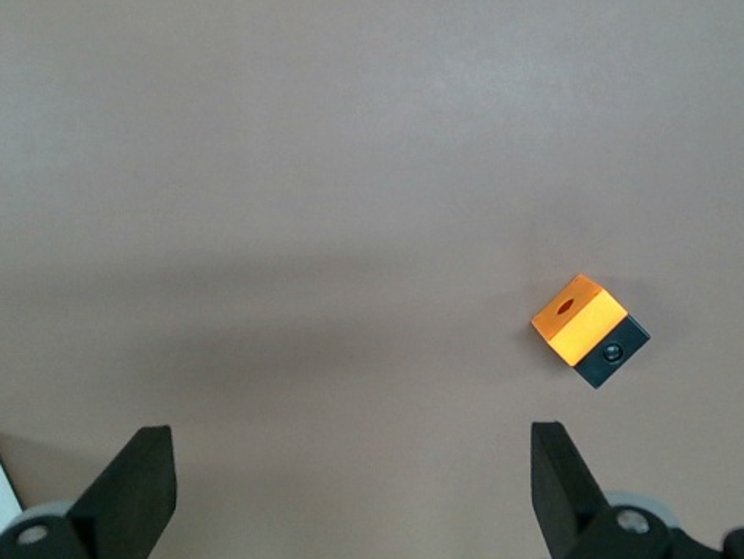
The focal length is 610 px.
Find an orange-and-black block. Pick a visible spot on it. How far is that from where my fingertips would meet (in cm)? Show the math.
Where the fingertips would meet: pixel (352, 432), depth ≈ 16.4 cm
Orange-and-black block: pixel (594, 333), depth ≈ 55.6 cm
Ahead = object depth - fingertip depth = 55.6 - 16.4 = 39.2 cm
Right of the fingertips ≈ 19.5 cm
Down from the fingertips ≈ 5.2 cm
Straight-line distance = sqrt(ahead^2 + right^2 + down^2) = sqrt(39.2^2 + 19.5^2 + 5.2^2) = 44.1 cm
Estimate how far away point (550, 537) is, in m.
0.139
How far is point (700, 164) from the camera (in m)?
0.613
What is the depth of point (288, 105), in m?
0.609
